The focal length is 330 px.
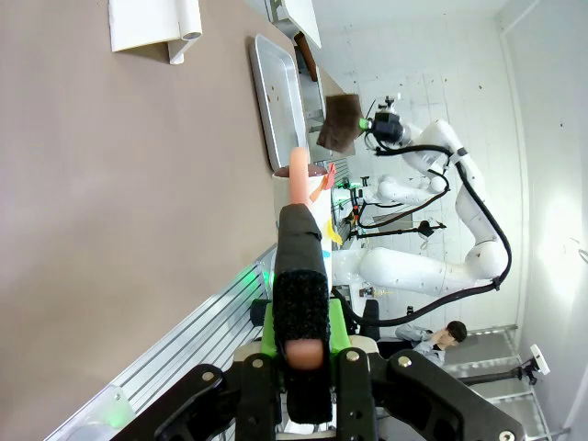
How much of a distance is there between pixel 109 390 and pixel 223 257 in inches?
11.20

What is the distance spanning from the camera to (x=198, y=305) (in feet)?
1.500

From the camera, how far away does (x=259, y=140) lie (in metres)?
0.709

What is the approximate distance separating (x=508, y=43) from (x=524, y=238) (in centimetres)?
256.3

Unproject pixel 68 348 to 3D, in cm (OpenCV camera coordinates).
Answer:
(-21.5, 10.3, 24.4)

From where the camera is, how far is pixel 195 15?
0.317 metres

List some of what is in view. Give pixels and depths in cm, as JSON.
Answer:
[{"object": "roller handle", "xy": [300, 248], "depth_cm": 12.0}]

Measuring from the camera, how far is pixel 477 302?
406.1 centimetres

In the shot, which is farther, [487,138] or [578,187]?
[487,138]

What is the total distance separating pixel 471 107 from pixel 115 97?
4.242m

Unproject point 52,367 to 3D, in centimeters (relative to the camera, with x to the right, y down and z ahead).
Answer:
(-22.1, 11.6, 22.2)

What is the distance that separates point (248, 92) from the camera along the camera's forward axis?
2.207ft

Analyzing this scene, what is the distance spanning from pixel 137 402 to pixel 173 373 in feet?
0.375

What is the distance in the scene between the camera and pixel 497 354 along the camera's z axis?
3.628 meters

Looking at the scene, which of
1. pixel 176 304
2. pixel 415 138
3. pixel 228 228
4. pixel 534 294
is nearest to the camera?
pixel 176 304

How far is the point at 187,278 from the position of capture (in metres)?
0.440

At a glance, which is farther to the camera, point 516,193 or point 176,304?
point 516,193

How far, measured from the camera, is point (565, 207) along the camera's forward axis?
8.808ft
